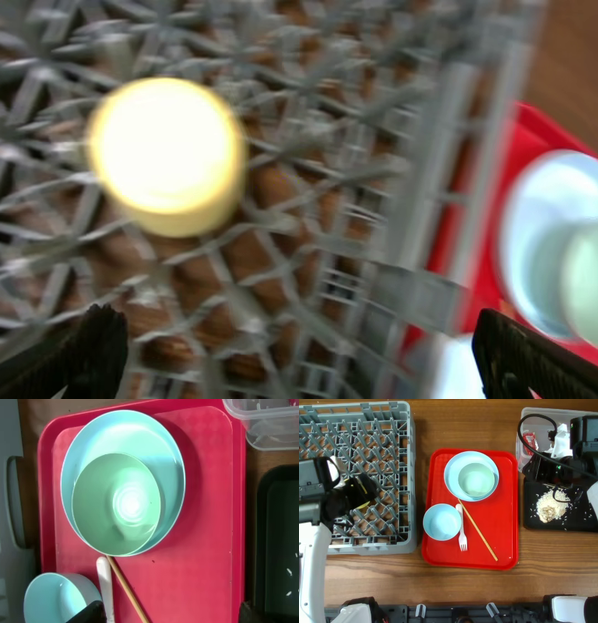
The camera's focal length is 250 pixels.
Left or right of the claw is the black tray at (283, 537)?
A: left
B: right
=> B
would 36 centimetres of forward travel leave the gripper short of the black tray at (283, 537)
A: Yes
B: No
=> B
Measured only along the gripper's pointing direction, how far away from the fingertips is the red tray at (212, 537)?
A: 31 centimetres
B: 19 centimetres
=> B
